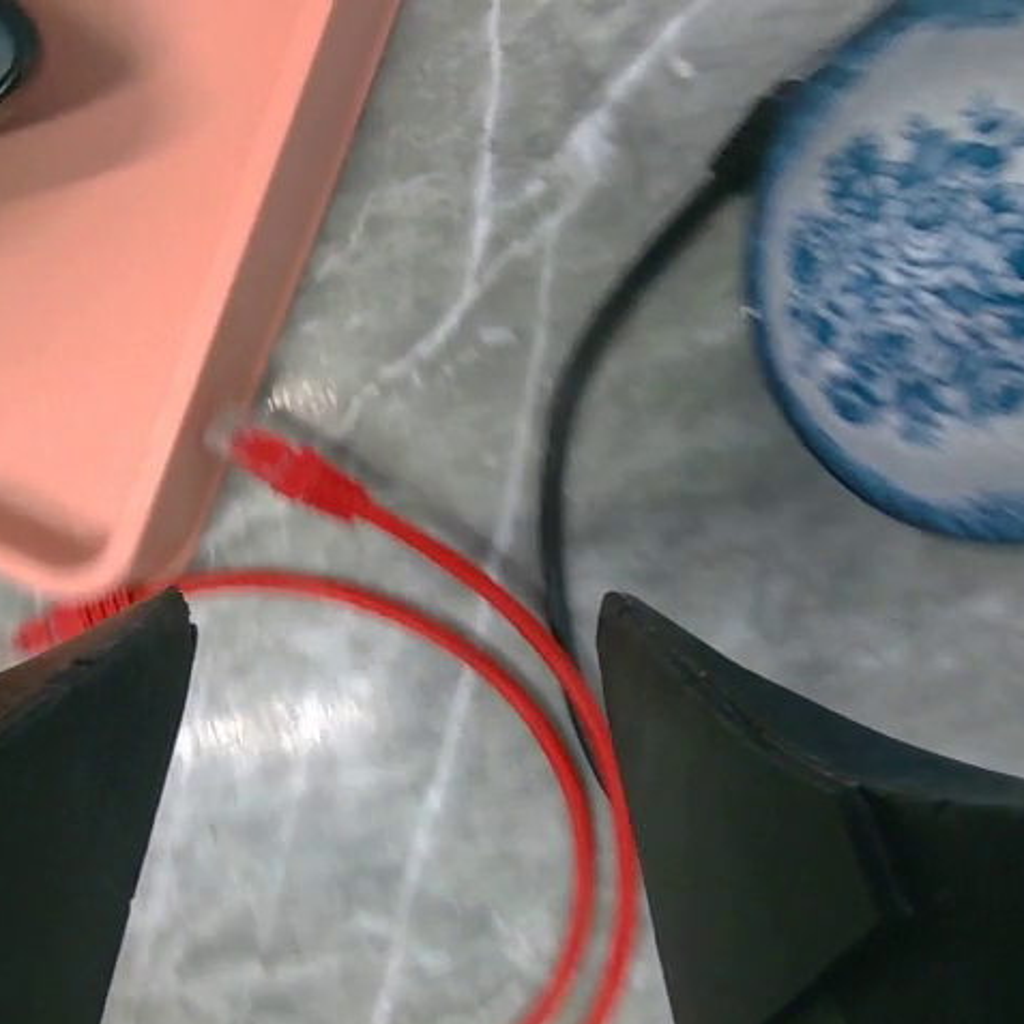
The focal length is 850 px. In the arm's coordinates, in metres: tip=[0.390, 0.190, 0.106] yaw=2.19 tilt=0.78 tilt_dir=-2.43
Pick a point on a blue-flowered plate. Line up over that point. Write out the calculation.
Blue-flowered plate: at (917, 256)
Going straight down, the gripper lands at: (434, 552)
Error right in the image ≈ 0.123 m
Error up in the image ≈ 0.076 m
Image right, in the arm's axes = (cos(yaw), sin(yaw)) = (cos(2.19), sin(2.19)) = (-0.580, 0.814)
Image up, in the arm's axes = (-sin(yaw), cos(yaw)) = (-0.814, -0.580)
Move = error right × image right + error up × image up = 0.123 × (-0.580, 0.814) + 0.076 × (-0.814, -0.580) = (-0.133, 0.056) m
New position = tip + move = (0.390, 0.190) + (-0.133, 0.056) = (0.257, 0.246) m
Length of the move = √((-0.133)² + 0.056²) = 0.144 m
Lined up before the move (within 0.02 m)? 0.144 ≥ 0.02, so no
